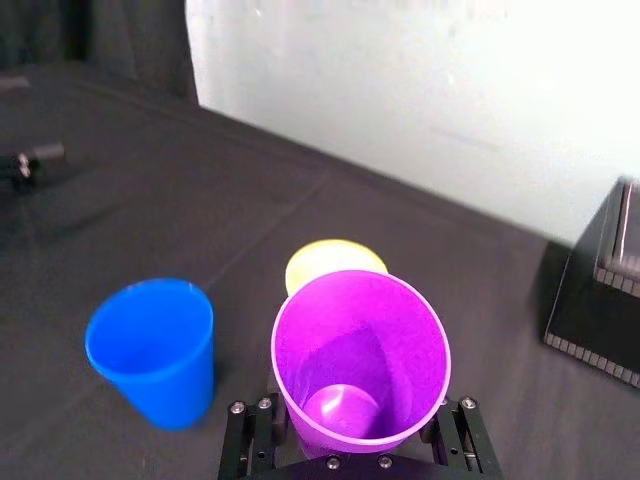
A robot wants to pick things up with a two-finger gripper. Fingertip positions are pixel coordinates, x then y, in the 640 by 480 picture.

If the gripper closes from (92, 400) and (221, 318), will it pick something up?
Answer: Yes

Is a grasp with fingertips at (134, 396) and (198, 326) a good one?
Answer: No

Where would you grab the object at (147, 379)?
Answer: [[83, 391], [232, 325]]

